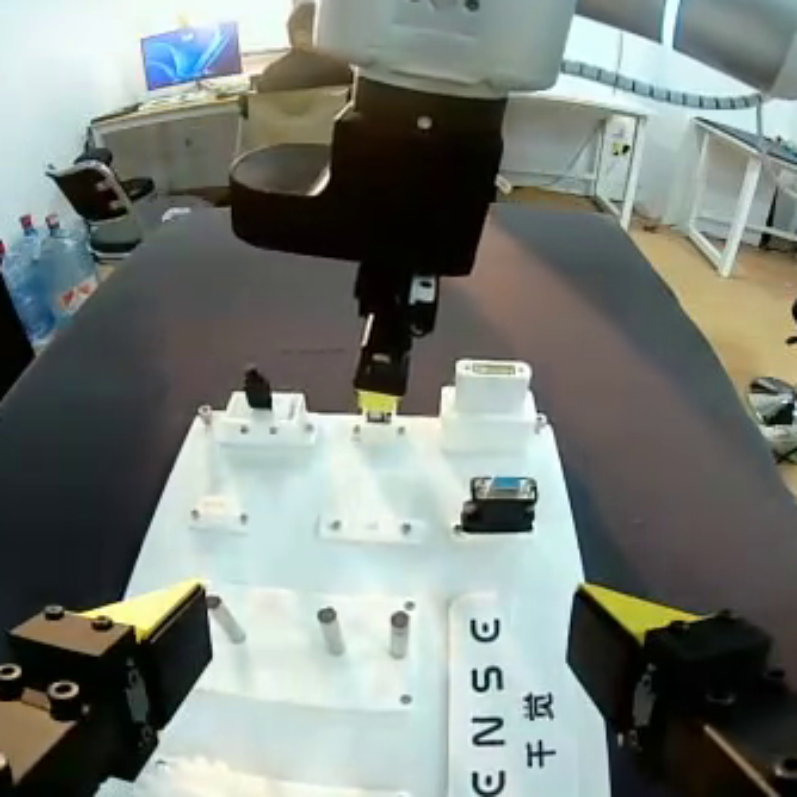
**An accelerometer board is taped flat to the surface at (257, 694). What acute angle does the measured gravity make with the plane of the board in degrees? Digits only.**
85

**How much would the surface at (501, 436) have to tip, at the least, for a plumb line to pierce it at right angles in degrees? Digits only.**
81

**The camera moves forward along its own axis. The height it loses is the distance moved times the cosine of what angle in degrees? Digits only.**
49

